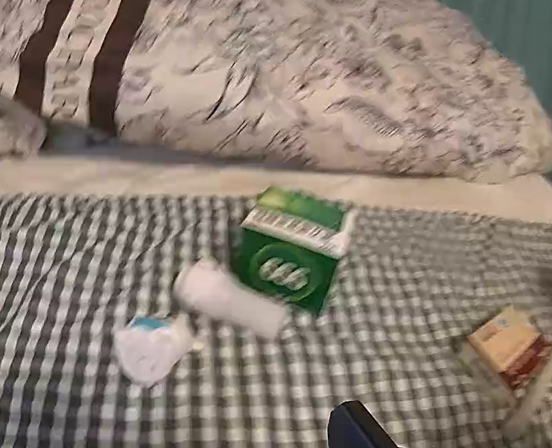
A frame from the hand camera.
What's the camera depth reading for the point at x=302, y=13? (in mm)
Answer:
635 mm.
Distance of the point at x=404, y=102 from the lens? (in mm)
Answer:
602 mm.
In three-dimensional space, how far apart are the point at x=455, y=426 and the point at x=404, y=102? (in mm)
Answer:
455 mm.
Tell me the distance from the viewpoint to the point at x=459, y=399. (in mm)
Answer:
328 mm.
